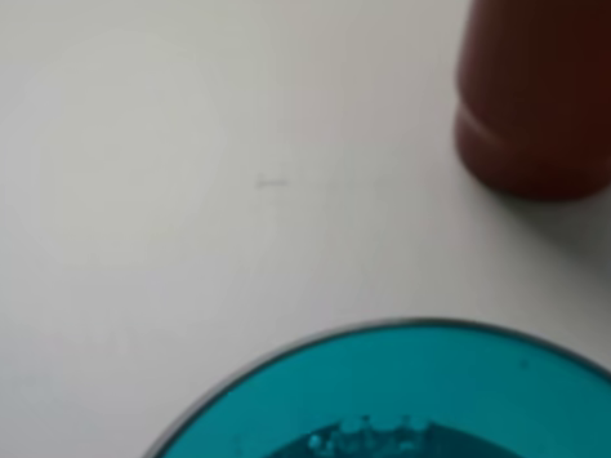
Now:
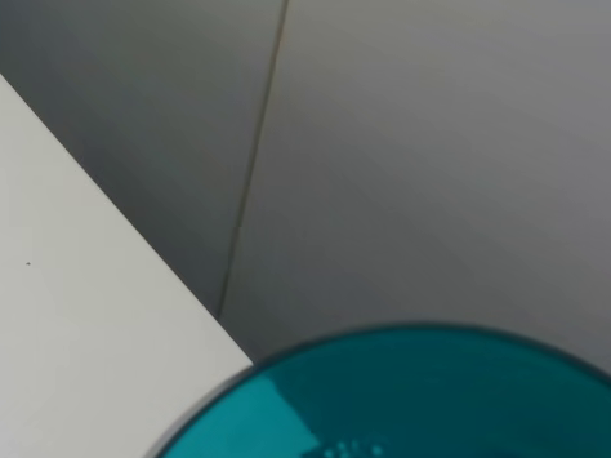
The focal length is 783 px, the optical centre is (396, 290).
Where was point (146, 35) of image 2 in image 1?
out of view
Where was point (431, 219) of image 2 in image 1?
out of view
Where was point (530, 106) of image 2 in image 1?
out of view
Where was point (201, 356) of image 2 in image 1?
out of view
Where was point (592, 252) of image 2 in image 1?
out of view
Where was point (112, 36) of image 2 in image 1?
out of view
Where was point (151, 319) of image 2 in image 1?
out of view
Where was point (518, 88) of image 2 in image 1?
out of view
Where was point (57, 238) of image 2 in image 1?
out of view
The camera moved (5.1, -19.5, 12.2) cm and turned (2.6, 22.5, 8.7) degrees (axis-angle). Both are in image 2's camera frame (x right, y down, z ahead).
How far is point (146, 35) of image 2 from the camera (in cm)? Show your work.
Same point in image 1: out of view, so can't triangulate
Depth ≈ 47.6 cm
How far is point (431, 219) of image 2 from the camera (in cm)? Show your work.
Same point in image 1: out of view, so can't triangulate
Depth ≈ 37.3 cm
